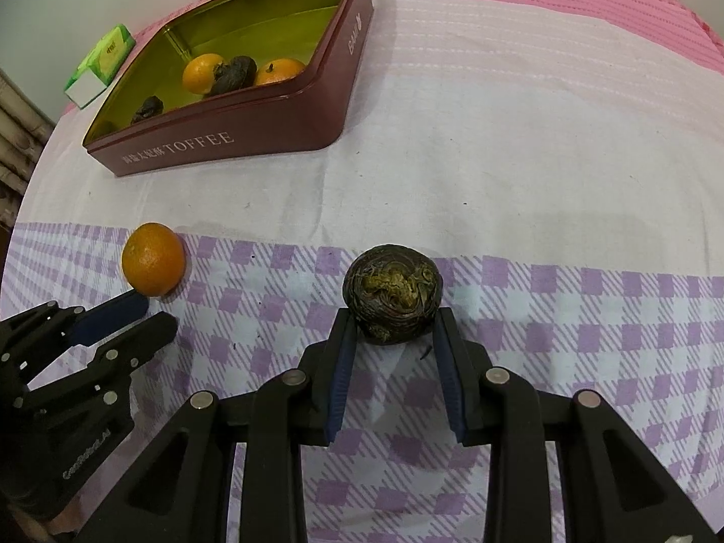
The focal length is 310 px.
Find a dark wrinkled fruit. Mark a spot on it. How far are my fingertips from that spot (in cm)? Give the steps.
Where the fingertips would meet: at (396, 325), depth ~ 12.9 cm
Dark wrinkled fruit: at (393, 295), depth ~ 11.0 cm
Ahead = object depth - fingertip depth = 11.0 - 12.9 = -1.9 cm
Right of the fingertips ~ -0.1 cm
Down from the fingertips ~ -1.7 cm
Total distance = sqrt(ahead**2 + right**2 + down**2) = sqrt((-1.9)**2 + (-0.1)**2 + (-1.7)**2) = 2.6 cm
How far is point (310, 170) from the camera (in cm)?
16.3
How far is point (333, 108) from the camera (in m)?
0.15
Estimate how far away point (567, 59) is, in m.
0.18
